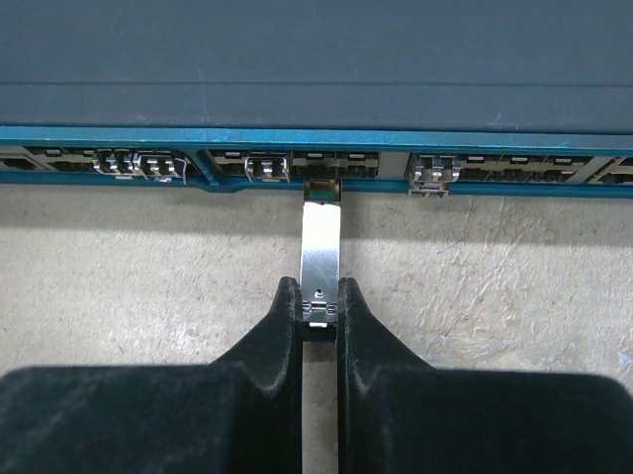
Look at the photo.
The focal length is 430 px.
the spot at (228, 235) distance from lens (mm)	168
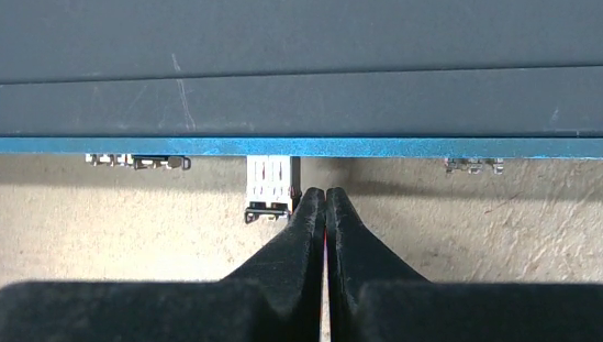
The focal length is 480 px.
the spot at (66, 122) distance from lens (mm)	140
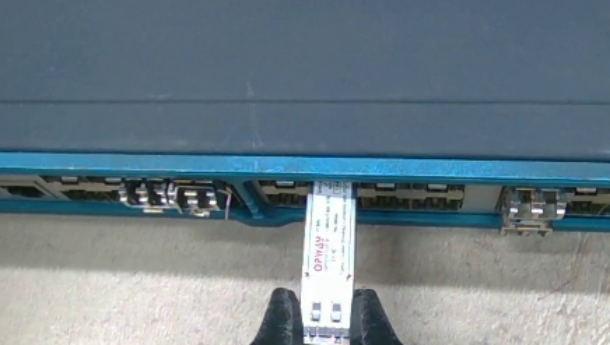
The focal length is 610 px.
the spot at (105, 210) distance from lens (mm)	205
